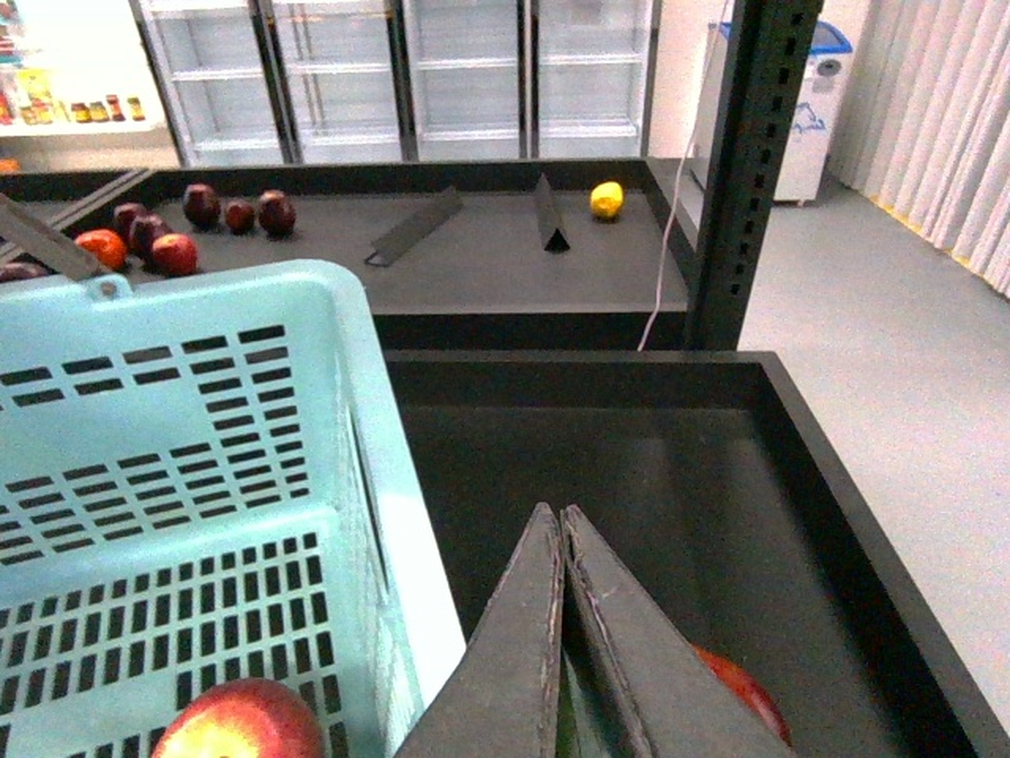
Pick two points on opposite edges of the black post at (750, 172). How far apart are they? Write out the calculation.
True span ≈ 7.3 cm
Edge pixels: (711, 163), (777, 179)
Apparent span = √((777 − 711)² + (179 − 163)²) = 68 px
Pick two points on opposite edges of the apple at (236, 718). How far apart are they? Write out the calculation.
True span ≈ 6.4 cm
Edge pixels: (177, 718), (314, 718)
Apparent span = 314 − 177 = 137 px
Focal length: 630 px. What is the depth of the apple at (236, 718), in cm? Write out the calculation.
Depth = focal length × true span / apparent span = 630 × 6.4 / 137 = 29.4 cm
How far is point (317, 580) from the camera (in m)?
0.425
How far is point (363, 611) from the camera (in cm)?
36.9
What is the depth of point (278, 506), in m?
0.446
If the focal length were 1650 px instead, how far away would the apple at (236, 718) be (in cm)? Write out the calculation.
Depth = focal length × true span / apparent span = 1650 × 6.4 / 137 = 77.1 cm
